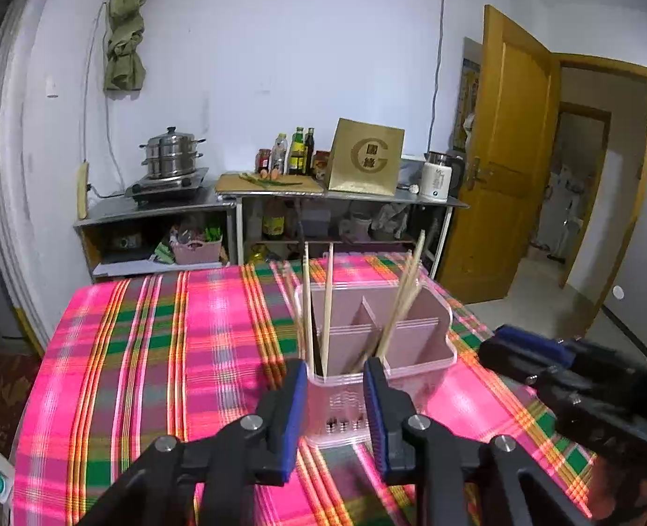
Compute the depth of the pink holder @ (424, 345) in camera coordinates. Report lengths in cm. If something is missing from the image, reply "NOT_FOUND".
29 cm
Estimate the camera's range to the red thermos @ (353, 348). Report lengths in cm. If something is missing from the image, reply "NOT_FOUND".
NOT_FOUND
Find the depth of the surface at (238, 109). Report lengths in cm.
131 cm
Point to a white plastered wall, then give the depth in cm. If something is missing from the image, reply "NOT_FOUND".
(253, 64), 121 cm
At which pixel can you see the steamer pot, and how far away, in cm? If something is missing from the image, reply "NOT_FOUND".
(171, 154), 104 cm
